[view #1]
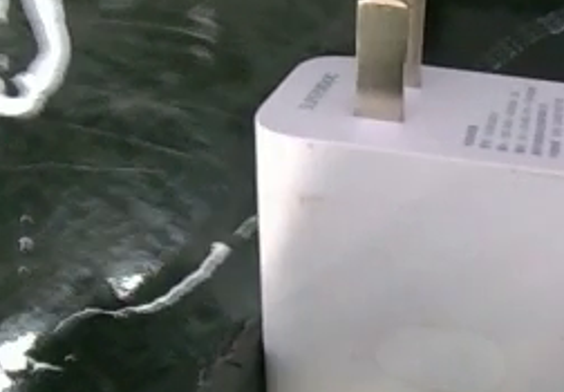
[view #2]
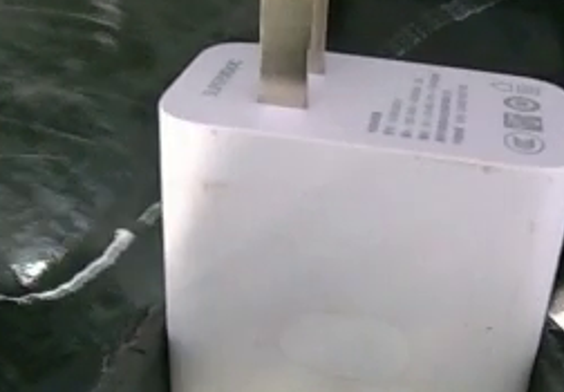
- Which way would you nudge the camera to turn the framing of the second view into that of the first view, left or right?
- left
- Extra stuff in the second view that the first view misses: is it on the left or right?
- right
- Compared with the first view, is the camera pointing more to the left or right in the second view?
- right
